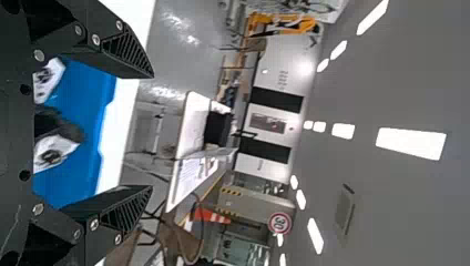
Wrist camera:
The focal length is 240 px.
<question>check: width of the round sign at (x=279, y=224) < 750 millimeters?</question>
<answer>yes</answer>
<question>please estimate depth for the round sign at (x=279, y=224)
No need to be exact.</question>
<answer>199 inches</answer>
